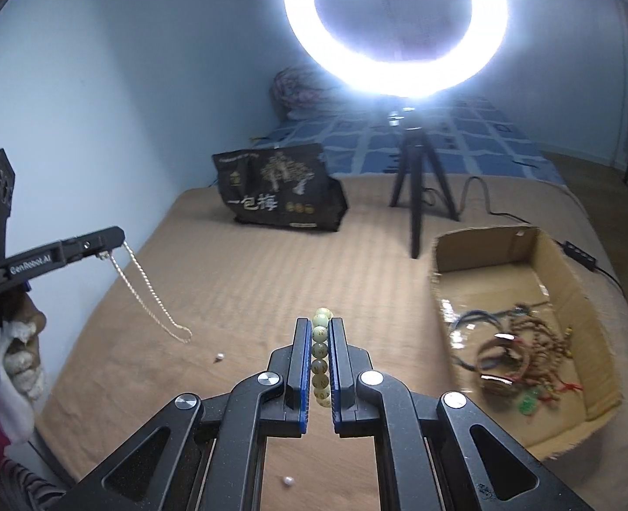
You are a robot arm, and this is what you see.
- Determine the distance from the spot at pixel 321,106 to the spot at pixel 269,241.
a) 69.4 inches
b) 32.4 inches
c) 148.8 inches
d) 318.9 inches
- b) 32.4 inches
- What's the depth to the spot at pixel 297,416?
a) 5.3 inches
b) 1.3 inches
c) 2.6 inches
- c) 2.6 inches
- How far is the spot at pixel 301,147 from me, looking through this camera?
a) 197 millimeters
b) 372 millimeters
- b) 372 millimeters
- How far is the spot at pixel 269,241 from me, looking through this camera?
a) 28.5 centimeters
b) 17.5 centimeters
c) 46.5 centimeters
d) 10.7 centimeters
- c) 46.5 centimeters
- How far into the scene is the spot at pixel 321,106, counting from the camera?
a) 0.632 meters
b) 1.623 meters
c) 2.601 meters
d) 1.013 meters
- d) 1.013 meters
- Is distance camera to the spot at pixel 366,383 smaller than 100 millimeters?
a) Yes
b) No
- a) Yes
